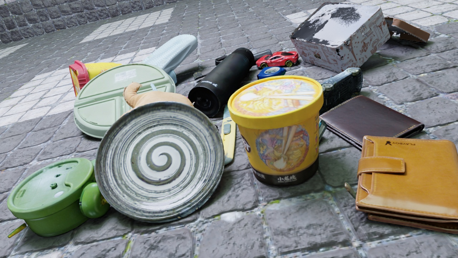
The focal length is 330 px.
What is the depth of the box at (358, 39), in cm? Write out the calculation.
Edge pixels: (290, 37), (429, 34)
Actual size ≈ 31.3 cm
Apparent size = sqrt((429 - 290)^2 + (37 - 34)^2) = 139 px
Distance from the camera = focal length * actual size / apparent size = 330 * 31.3 / 139 = 74.3 cm
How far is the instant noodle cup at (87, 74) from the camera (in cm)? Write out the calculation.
Edge pixels: (75, 95), (121, 63)
Actual size ≈ 14.5 cm
Apparent size = sqrt((121 - 75)^2 + (95 - 63)^2) = 56 px
Distance from the camera = focal length * actual size / apparent size = 330 * 14.5 / 56 = 85.4 cm
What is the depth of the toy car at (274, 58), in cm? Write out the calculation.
Edge pixels: (256, 61), (298, 58)
Actual size ≈ 10.4 cm
Apparent size = sqrt((298 - 256)^2 + (61 - 58)^2) = 42 px
Distance from the camera = focal length * actual size / apparent size = 330 * 10.4 / 42 = 81.7 cm
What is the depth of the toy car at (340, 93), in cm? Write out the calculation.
Edge pixels: (360, 68), (320, 114)
Actual size ≈ 10.6 cm
Apparent size = sqrt((360 - 320)^2 + (114 - 68)^2) = 61 px
Distance from the camera = focal length * actual size / apparent size = 330 * 10.6 / 61 = 57.3 cm
